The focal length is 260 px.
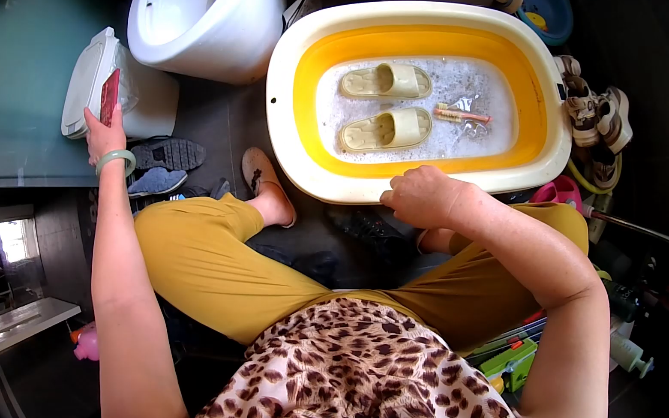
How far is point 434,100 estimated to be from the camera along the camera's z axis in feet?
2.148

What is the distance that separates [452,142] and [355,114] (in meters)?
0.282

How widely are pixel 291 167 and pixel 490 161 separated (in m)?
0.503

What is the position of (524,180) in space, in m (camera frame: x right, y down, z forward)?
(0.435, -0.064, 0.485)

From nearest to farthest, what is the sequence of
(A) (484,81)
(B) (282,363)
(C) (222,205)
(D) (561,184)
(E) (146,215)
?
(B) (282,363)
(E) (146,215)
(C) (222,205)
(D) (561,184)
(A) (484,81)

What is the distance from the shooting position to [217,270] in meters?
0.349

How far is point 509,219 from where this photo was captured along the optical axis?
240mm

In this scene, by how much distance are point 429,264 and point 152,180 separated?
2.847 ft

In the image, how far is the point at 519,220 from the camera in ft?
0.779

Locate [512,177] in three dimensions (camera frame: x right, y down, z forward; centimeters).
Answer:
(39.8, -6.9, 48.8)

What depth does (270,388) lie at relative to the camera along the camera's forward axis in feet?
0.662

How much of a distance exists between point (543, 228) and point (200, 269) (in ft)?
1.444

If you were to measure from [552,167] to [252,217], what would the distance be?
71.0cm

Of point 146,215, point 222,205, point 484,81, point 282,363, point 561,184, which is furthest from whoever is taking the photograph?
point 484,81

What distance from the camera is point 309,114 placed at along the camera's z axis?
0.638 meters

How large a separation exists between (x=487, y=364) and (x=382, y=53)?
0.833m

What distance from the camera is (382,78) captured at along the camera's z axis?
658 mm

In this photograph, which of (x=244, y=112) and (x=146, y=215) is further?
(x=244, y=112)

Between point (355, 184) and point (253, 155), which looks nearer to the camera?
point (355, 184)

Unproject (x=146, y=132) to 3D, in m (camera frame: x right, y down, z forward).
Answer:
(-0.610, -0.243, 0.667)

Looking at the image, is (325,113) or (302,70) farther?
(325,113)

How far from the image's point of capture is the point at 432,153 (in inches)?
26.39

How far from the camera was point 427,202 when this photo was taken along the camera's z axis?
0.293m
